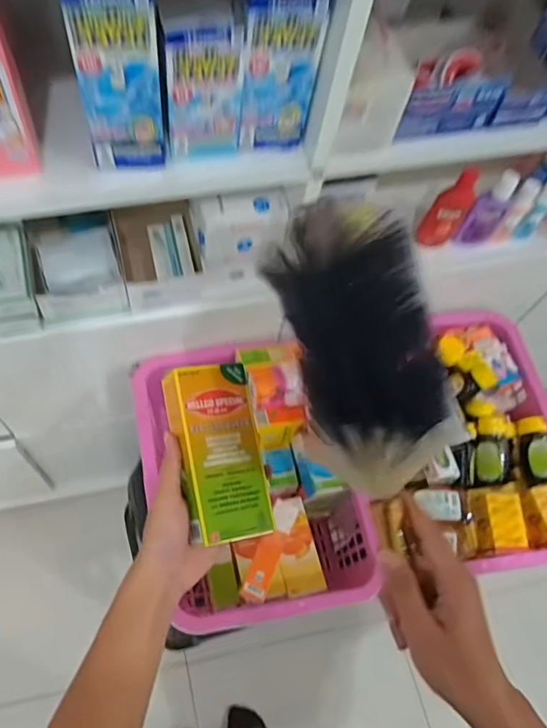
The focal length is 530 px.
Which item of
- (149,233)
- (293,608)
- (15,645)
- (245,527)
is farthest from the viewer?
(15,645)

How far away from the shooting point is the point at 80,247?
29.63 inches

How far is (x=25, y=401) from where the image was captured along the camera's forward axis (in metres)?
0.844

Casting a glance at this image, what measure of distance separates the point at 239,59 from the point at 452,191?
40.3 cm

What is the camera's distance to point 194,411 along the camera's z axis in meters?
0.407

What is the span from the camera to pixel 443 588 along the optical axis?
0.345 meters

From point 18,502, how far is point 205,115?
106.9 cm

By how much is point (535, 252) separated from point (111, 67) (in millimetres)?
706

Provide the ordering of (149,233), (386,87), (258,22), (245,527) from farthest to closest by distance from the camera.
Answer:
(149,233), (386,87), (258,22), (245,527)

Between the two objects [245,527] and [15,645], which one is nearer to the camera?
[245,527]

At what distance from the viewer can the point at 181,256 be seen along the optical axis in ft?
2.524

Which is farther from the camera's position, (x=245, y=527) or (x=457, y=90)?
(x=457, y=90)

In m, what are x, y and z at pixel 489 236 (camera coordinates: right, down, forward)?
(0.323, -0.188, 0.874)

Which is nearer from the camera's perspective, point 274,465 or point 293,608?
point 293,608

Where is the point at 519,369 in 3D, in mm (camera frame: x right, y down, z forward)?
(392, 15, 911)

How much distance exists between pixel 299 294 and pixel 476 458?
57.2 cm

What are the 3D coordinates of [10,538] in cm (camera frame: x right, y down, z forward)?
(-65.5, 43.4, 120.7)

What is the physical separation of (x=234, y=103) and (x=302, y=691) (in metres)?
1.202

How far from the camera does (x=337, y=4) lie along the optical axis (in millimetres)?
500

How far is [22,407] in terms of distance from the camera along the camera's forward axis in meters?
0.854

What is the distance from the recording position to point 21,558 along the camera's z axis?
1.216m

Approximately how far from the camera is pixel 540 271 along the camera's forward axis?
36.98 inches

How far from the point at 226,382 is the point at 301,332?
7.7cm
